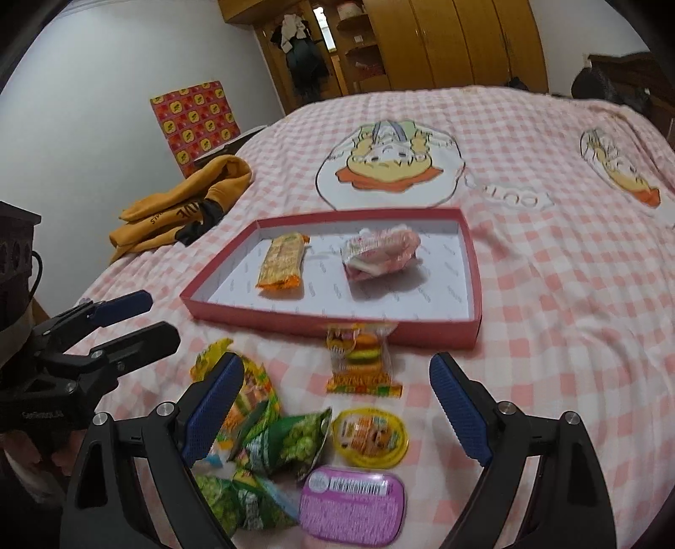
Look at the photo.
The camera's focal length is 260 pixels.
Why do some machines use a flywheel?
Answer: A flywheel stores rotational energy and helps keep the machine's speed steady.
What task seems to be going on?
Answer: Sorting snack packets into a box
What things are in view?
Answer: Black grippers with blue pads, a shallow open box, several snack packets, a purple container, a checked bedspread, an orange-yellow garment and wooden cupboards.
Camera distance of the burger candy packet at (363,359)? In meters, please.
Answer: 0.156 m.
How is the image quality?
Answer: The photo is a little soft and dim, with dark corners and wide-angle distortion, but the main objects are clear.
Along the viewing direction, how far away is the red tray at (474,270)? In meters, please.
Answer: 0.188 m.
